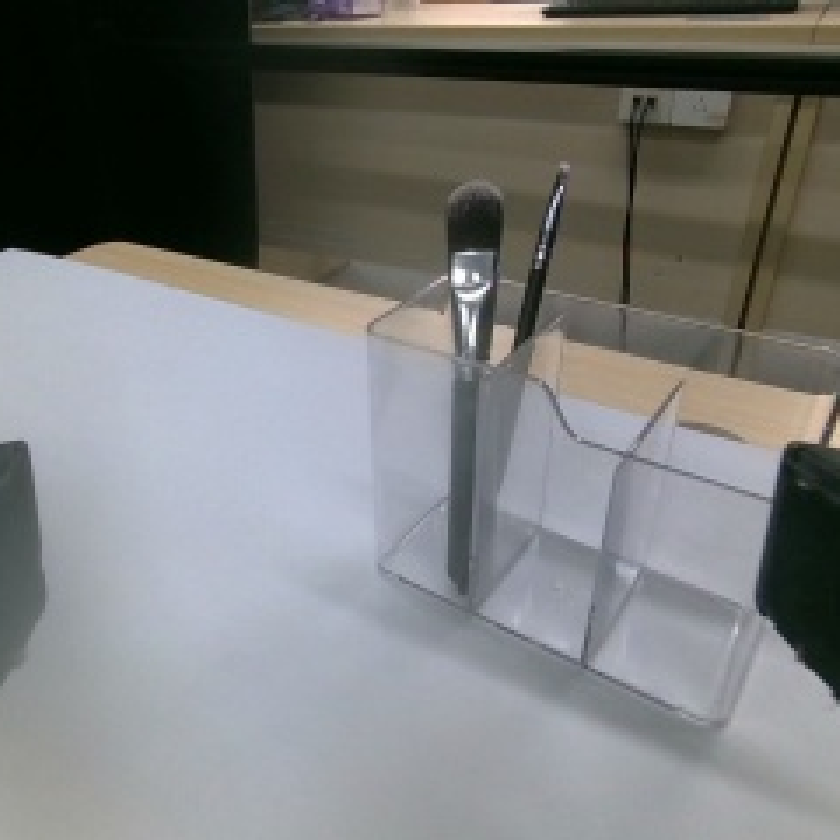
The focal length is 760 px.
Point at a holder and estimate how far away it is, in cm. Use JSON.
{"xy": [586, 530], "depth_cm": 21.8}
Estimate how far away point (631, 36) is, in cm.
120.6
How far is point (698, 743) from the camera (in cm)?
21.9
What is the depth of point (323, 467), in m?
0.35
